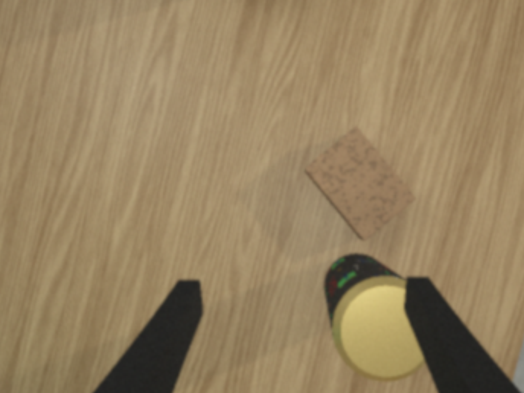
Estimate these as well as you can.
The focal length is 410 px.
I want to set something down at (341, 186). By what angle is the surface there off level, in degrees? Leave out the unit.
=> 0
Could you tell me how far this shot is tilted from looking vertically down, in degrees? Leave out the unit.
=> 7
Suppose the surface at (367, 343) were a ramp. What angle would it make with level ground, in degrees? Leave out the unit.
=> 0
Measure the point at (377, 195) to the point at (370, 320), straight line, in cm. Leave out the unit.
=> 13
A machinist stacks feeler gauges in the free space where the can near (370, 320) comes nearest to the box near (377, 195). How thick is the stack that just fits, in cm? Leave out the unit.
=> 1
